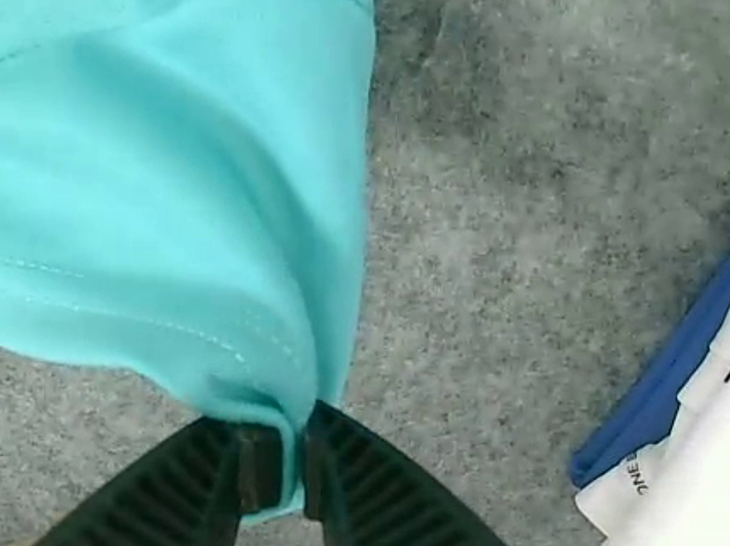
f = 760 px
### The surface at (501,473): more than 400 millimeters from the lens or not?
no

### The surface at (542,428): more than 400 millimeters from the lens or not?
no

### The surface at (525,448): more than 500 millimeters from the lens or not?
no

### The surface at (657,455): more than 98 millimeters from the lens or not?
yes

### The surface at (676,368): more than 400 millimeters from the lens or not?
no

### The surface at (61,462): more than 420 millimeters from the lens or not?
no

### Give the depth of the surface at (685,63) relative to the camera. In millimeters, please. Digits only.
219

